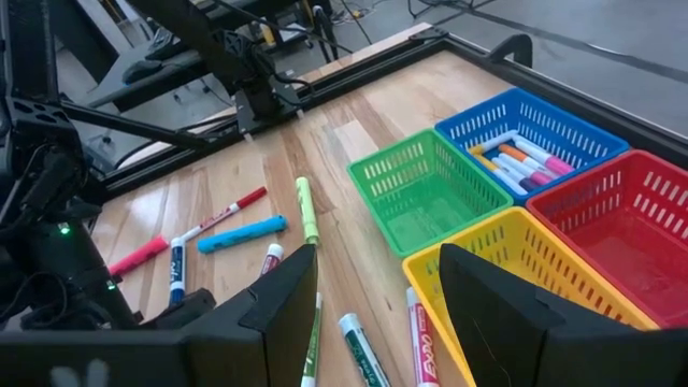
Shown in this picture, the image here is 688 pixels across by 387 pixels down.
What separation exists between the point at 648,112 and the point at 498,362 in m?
2.045

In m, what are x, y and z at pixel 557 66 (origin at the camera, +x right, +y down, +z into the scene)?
(1.241, -0.760, 2.025)

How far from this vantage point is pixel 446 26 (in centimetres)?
290.4

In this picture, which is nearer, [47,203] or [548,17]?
[47,203]

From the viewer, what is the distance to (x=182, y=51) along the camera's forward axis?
3.423ft

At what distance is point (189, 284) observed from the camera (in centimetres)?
42.6

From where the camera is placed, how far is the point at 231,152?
0.643 m

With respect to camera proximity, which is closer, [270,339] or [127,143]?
[270,339]

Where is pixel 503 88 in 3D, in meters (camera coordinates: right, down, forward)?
(0.237, -0.161, 0.520)

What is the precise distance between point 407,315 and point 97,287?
0.267m

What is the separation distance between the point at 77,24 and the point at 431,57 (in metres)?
4.278

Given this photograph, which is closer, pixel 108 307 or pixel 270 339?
pixel 270 339

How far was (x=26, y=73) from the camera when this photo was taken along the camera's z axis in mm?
284

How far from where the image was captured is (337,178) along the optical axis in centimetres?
48.7

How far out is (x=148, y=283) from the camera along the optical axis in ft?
1.484

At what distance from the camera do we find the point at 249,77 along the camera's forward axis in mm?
600

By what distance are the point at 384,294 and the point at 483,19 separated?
306.8 centimetres
